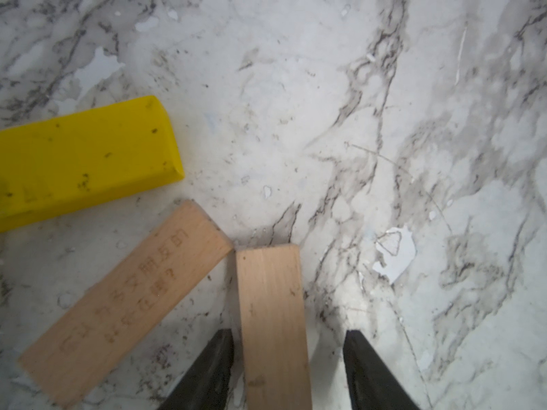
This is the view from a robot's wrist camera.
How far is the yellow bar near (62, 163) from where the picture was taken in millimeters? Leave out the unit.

85

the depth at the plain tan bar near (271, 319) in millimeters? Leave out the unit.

83

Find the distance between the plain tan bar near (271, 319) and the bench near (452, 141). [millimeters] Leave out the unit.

119

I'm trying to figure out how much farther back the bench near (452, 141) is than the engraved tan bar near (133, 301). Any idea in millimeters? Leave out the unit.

29

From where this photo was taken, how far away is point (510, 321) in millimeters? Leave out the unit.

107

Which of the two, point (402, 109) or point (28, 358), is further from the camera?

point (402, 109)

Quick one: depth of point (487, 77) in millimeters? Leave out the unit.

117

